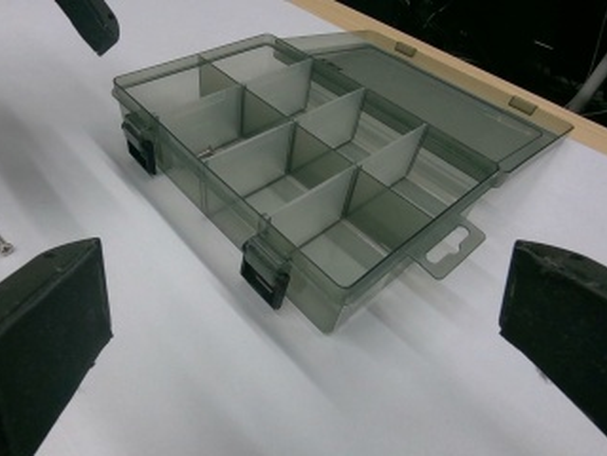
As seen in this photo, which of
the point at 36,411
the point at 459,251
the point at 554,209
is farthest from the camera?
the point at 554,209

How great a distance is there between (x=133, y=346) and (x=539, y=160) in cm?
29.9

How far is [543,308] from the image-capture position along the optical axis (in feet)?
0.265

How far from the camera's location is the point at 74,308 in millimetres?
74

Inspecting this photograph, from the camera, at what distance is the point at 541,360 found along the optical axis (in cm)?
8.3

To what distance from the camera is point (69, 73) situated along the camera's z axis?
314mm

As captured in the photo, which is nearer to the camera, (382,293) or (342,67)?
(382,293)

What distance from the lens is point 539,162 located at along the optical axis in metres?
0.311

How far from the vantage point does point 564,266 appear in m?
0.078

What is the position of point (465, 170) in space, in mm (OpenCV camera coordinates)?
(93, -33, 246)

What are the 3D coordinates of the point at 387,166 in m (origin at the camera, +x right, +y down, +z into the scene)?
(0.049, -0.036, 0.246)

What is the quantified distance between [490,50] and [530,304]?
1993mm

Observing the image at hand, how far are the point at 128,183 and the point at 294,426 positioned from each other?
0.551ft

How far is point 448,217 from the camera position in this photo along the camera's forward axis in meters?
0.203

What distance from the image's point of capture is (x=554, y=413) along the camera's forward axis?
0.616 feet

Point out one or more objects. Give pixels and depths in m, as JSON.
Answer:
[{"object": "box", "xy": [313, 162], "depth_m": 0.240}, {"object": "loose screw", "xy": [0, 238], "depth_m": 0.202}]

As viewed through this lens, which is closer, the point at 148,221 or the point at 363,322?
the point at 363,322

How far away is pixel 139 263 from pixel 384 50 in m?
0.313
